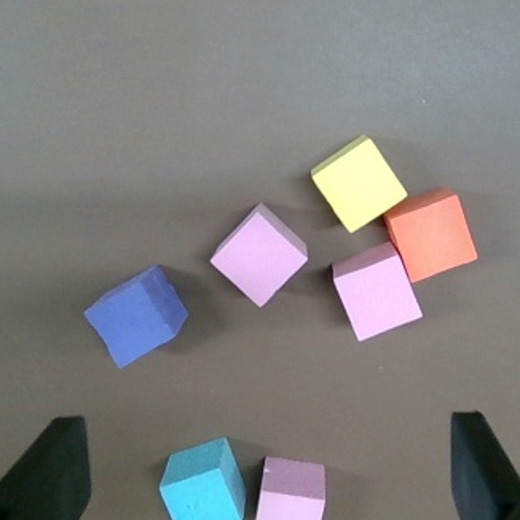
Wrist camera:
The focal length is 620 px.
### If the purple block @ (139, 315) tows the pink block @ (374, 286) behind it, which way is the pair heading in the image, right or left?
left

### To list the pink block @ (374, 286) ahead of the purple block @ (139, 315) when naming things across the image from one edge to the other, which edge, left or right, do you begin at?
right

